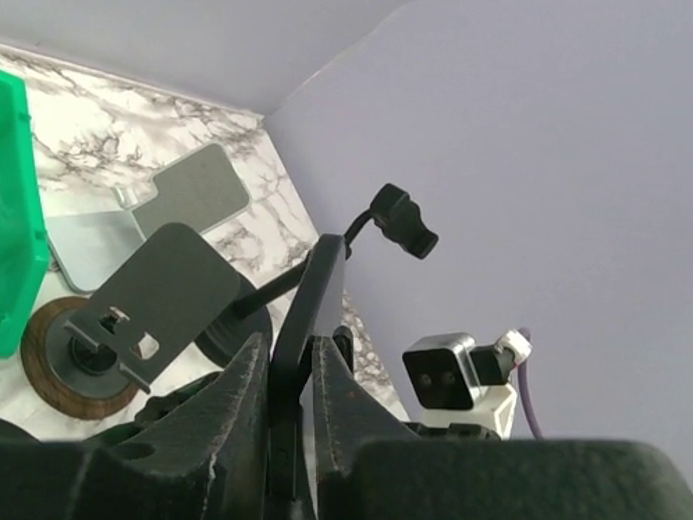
Report the point-to-point distance between the dark plate stand at (x=160, y=294) and the spot at (x=387, y=257). In cm, please. Answer in JSON. -> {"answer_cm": 48.0}
What's the straight distance from the grey stand at (x=167, y=196) over to the spot at (x=486, y=515) (cm)? Answer in JSON. -> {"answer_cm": 44.1}
Estimate depth: the dark plate stand at (x=160, y=294). In cm, please. Answer in JSON. -> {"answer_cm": 34.6}
Which of the spot at (x=635, y=193) or the grey stand at (x=167, y=196) is the shorter distance from the camera? Answer in JSON. -> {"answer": "grey stand at (x=167, y=196)"}
The spot at (x=415, y=289) is how far from the camera (cm)? Answer in JSON. -> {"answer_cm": 77.7}
Please verify whether the lens is less than 50cm from the spot at (x=544, y=434). Answer in JSON. -> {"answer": false}
In this photo, does the spot at (x=393, y=110) lie less than 190cm from the point the shot was taken from? Answer in JSON. -> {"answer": true}
What is the depth value of the spot at (x=486, y=515) (cm)? Answer in JSON. -> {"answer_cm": 3.1}
